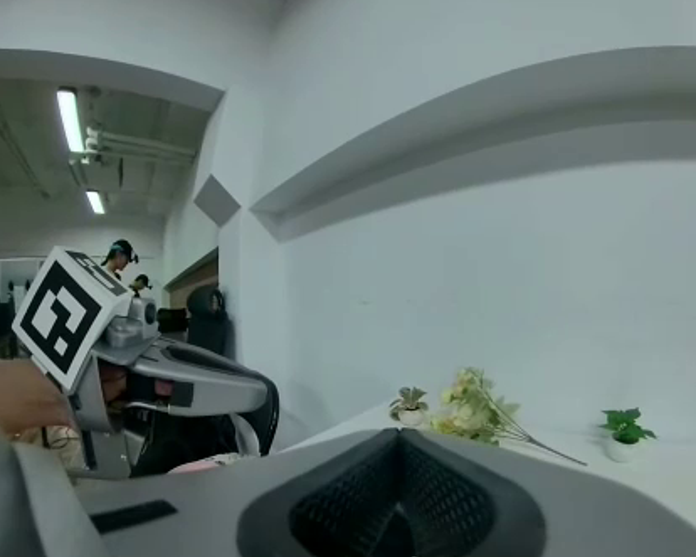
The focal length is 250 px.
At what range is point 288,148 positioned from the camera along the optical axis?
3.012 ft

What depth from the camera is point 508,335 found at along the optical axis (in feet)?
1.53

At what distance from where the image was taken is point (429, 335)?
2.034 ft

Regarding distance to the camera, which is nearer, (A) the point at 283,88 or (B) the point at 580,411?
(B) the point at 580,411

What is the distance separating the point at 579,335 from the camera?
355 mm

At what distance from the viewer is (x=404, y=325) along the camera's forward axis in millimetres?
684

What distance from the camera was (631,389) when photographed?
26.2 centimetres

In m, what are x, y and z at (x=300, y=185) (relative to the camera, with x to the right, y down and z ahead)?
(-0.183, -0.342, 0.949)

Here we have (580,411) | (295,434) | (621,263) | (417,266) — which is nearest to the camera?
(621,263)

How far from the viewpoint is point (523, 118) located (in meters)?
0.45

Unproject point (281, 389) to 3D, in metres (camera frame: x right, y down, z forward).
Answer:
(-0.350, 0.546, 1.221)

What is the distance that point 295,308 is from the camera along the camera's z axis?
3.705 ft

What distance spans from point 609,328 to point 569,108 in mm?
481

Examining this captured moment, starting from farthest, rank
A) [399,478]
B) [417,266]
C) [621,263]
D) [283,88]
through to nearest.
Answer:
[283,88] > [417,266] > [621,263] > [399,478]

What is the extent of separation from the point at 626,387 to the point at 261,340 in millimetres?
1278

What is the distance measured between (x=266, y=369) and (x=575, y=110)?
1411 mm

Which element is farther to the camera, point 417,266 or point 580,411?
point 417,266

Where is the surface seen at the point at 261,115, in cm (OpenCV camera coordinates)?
(-45.6, -81.2, 119.6)

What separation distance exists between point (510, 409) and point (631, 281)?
35.9cm

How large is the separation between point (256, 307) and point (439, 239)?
0.88 meters

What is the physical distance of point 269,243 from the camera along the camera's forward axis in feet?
4.02

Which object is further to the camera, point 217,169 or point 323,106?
point 217,169

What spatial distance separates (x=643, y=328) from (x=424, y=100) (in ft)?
2.10
